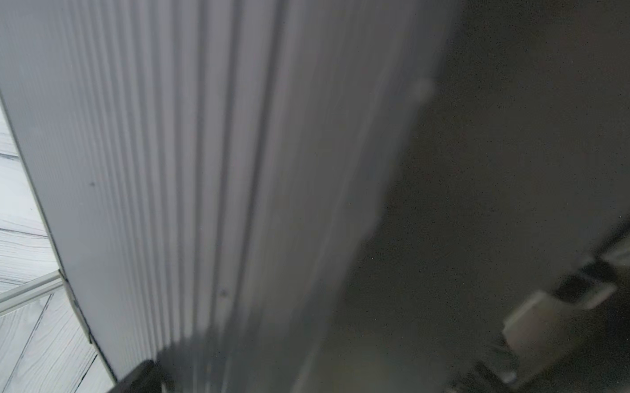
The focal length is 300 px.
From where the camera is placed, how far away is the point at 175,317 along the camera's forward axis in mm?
82

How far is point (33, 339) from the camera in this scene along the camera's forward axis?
0.580 m

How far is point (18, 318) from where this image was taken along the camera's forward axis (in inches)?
22.83

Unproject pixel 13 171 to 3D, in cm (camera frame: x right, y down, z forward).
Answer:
(-46.8, -3.7, 45.8)

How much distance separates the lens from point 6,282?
559mm

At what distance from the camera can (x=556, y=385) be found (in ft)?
0.352

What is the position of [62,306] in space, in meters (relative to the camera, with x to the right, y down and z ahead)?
(-0.519, 0.209, 0.616)

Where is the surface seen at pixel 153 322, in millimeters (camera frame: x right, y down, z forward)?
(-49, 35, 91)

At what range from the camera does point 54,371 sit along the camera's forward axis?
573 mm

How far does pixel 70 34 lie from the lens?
66mm

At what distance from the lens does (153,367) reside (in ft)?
0.291

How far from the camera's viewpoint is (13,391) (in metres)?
0.542
